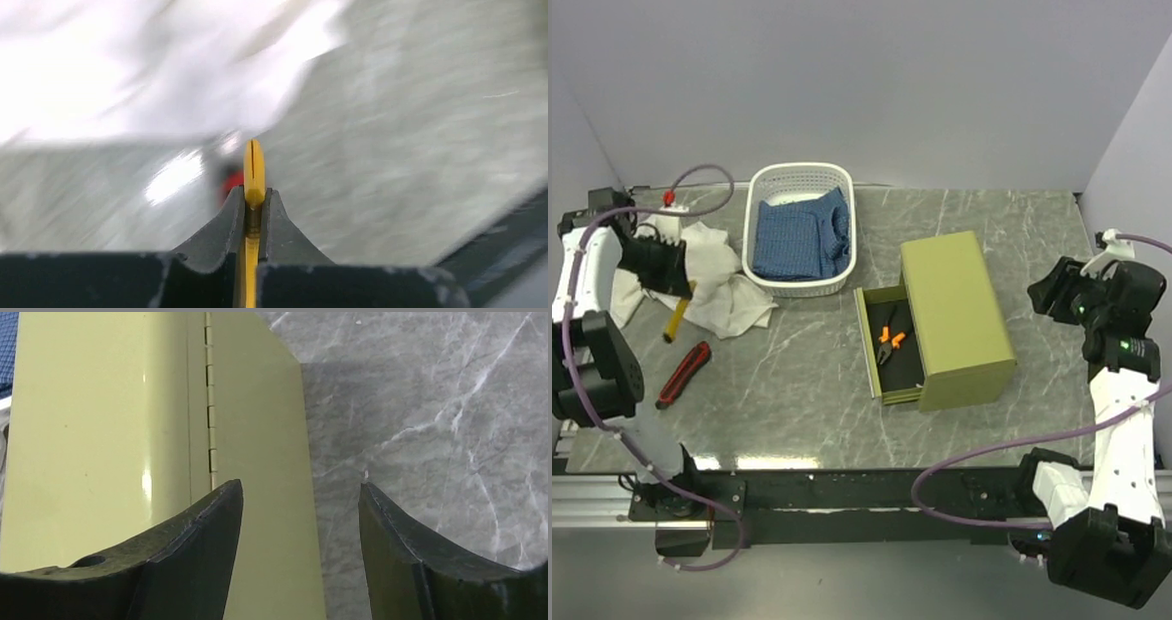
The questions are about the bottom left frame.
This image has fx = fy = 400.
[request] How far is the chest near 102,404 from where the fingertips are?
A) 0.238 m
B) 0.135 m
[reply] B) 0.135 m
